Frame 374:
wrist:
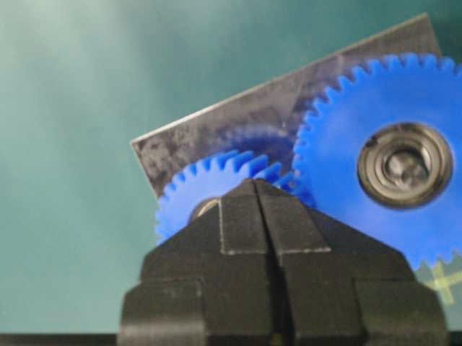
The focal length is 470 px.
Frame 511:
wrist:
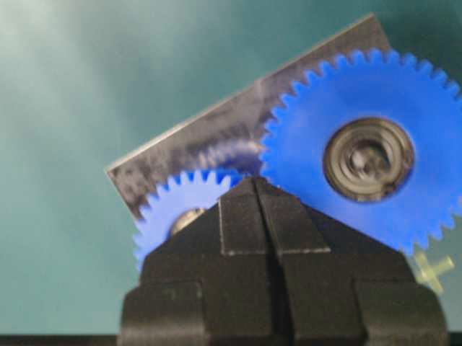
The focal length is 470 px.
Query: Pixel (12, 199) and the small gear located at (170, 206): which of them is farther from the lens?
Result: Pixel (12, 199)
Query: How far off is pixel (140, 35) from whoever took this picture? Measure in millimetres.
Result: 238 millimetres
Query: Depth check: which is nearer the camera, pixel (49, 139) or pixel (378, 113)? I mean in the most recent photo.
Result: Pixel (378, 113)
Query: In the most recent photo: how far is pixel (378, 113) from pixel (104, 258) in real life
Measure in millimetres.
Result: 175 millimetres
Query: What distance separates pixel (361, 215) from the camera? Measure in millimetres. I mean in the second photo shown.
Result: 184 millimetres
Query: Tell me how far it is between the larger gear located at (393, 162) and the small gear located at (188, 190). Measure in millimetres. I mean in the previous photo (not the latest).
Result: 81 millimetres
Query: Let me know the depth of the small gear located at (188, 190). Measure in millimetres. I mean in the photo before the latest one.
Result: 193 millimetres
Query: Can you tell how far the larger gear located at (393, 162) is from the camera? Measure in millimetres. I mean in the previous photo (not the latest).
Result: 174 millimetres
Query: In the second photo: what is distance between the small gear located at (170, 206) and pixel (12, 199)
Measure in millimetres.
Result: 127 millimetres
